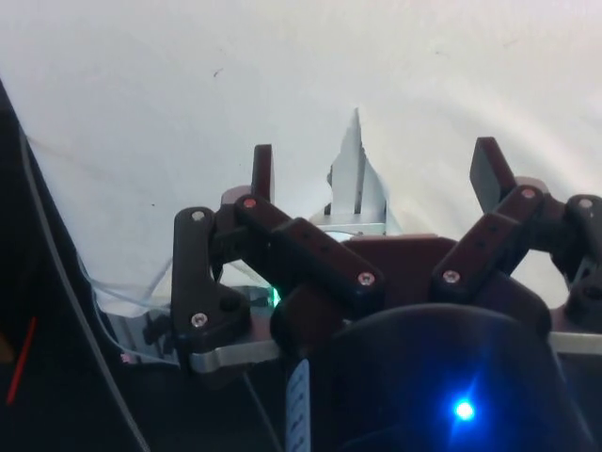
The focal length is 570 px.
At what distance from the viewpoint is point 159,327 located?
0.920m

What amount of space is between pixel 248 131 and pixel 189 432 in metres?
0.583

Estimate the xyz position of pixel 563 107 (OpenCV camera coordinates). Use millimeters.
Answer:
(290, -143, 642)

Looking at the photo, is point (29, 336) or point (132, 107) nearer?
point (132, 107)

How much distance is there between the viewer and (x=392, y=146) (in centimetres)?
67.3

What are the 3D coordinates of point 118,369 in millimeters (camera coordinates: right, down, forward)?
(-329, 239, 1031)

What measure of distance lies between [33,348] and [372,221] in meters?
0.702

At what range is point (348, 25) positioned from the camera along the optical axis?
56.3cm

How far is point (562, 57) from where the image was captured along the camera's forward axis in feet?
1.961

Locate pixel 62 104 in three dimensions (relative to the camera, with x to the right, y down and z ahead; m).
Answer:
(-0.258, -0.140, 0.618)

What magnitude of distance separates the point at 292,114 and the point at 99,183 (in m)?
0.254

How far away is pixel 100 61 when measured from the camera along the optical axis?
583 mm

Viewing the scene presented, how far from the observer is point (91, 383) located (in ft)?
3.359

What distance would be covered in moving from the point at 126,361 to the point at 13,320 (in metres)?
0.245

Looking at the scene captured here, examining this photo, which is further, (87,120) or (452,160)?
(452,160)

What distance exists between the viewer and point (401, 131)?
65.7cm

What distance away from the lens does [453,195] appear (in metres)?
0.733

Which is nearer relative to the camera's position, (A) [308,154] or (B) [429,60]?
(B) [429,60]

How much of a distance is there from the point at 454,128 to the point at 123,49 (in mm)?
367

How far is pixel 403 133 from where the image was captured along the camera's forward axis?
2.163 ft

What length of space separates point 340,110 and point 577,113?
266 mm

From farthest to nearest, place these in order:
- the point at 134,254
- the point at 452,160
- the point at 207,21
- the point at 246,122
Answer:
the point at 134,254 → the point at 452,160 → the point at 246,122 → the point at 207,21

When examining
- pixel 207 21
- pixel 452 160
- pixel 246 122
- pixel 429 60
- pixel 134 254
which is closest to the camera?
pixel 207 21
